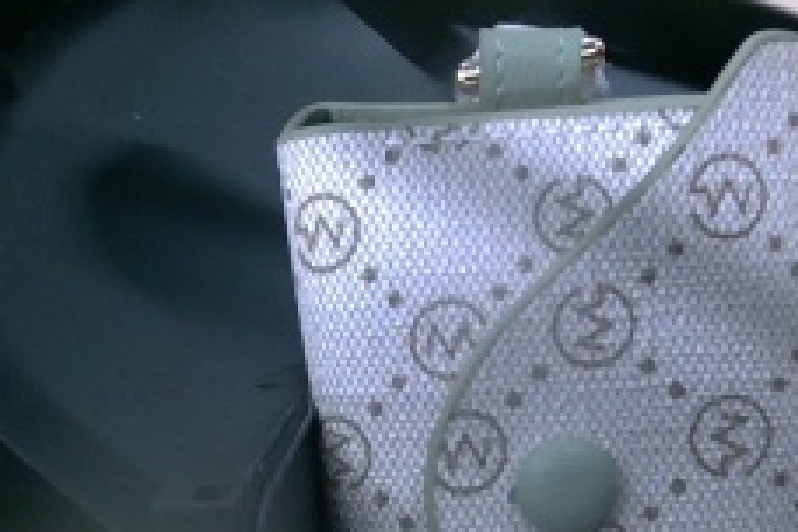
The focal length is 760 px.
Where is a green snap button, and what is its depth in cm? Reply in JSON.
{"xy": [565, 491], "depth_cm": 7.8}
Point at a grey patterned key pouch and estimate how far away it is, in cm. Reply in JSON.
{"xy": [561, 246], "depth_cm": 7.7}
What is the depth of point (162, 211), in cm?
19.8
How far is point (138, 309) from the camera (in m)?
0.197
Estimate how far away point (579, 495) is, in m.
0.078
